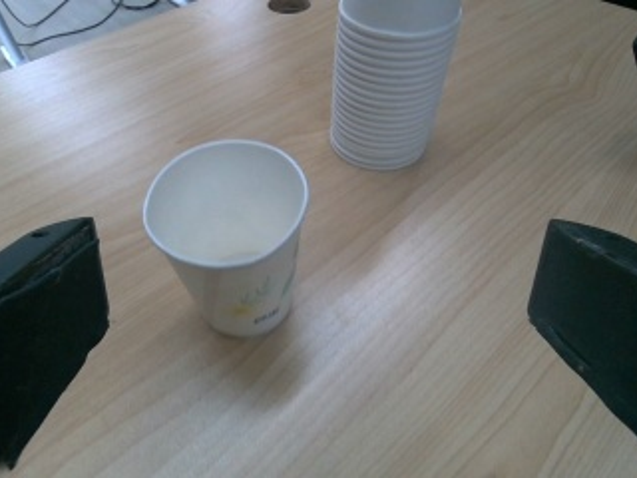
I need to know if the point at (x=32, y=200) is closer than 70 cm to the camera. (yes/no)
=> yes
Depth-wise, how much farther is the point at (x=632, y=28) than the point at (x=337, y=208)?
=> 16.9 cm
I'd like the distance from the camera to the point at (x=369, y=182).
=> 30.4 cm
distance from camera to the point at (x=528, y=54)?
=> 41.9 cm
